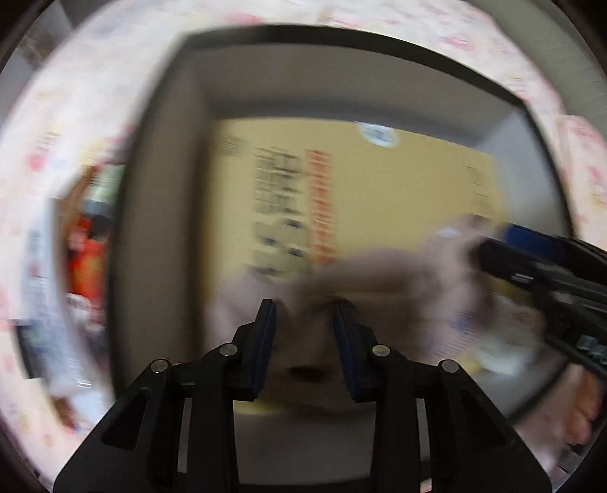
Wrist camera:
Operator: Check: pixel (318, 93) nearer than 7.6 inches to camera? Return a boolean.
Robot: true
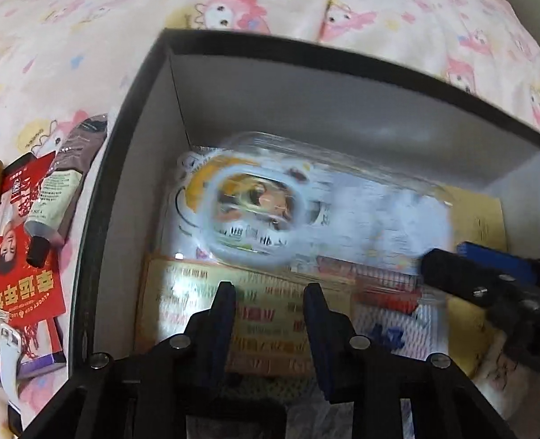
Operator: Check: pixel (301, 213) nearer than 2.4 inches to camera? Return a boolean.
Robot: false
